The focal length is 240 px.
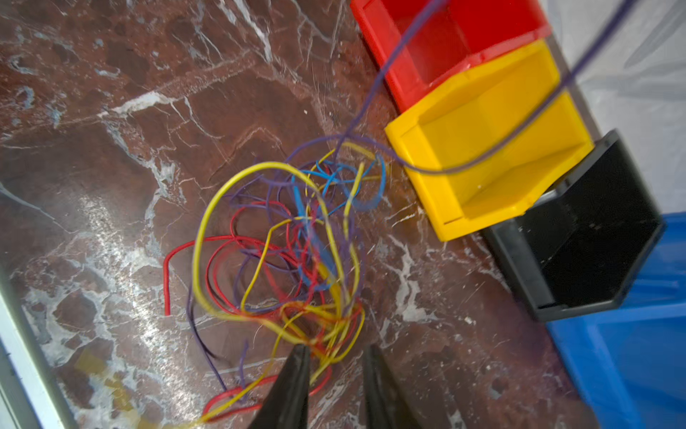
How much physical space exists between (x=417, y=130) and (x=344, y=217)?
10.2 centimetres

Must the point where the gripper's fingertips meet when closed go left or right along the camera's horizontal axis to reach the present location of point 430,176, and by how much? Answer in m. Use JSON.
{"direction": "right", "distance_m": 0.089}

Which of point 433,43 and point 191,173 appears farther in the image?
point 433,43

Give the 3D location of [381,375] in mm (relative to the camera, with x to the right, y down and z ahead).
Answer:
(14, 46, 74)

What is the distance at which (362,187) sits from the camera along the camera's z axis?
0.811 ft

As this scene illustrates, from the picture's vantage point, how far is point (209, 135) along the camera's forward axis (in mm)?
209

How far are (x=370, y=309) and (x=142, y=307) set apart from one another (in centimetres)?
18.4

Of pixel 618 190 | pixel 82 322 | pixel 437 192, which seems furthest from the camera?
pixel 618 190

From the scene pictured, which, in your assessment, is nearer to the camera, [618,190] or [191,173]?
[191,173]

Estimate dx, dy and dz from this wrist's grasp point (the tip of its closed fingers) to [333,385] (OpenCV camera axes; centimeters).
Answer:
(-0.2, 8.7, 11.5)

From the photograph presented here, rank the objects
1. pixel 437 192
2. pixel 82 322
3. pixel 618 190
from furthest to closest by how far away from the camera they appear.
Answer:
pixel 618 190, pixel 437 192, pixel 82 322

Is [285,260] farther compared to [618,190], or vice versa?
[618,190]

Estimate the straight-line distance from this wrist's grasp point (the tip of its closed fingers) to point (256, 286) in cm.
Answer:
12.6

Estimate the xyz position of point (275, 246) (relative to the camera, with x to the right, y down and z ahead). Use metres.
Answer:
(-0.053, 0.025, 0.211)

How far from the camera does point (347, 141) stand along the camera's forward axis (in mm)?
250

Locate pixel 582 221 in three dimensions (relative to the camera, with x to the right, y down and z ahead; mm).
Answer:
(336, 6, 327)

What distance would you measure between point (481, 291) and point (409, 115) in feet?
0.659

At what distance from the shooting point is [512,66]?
0.791 ft

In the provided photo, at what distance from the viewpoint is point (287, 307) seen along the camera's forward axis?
0.207 meters

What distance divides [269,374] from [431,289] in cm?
17.2

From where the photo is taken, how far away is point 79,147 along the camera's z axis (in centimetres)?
17.9

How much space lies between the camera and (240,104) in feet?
0.725

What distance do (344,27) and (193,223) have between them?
250mm

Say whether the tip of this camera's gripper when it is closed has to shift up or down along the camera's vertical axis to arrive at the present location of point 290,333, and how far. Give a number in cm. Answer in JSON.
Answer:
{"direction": "down", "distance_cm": 4.2}

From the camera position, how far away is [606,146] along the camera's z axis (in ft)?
0.843

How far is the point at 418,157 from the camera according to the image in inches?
8.97

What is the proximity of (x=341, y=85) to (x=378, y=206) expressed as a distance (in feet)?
0.416
